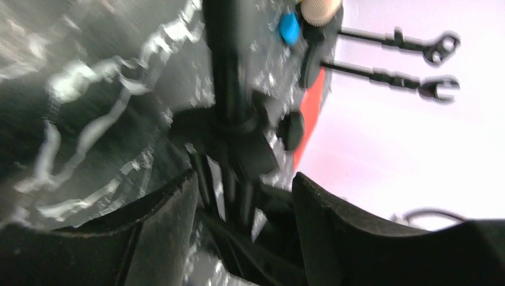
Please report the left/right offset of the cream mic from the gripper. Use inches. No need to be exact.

3in right

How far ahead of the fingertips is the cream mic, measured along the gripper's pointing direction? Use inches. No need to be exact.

Approx. 10in

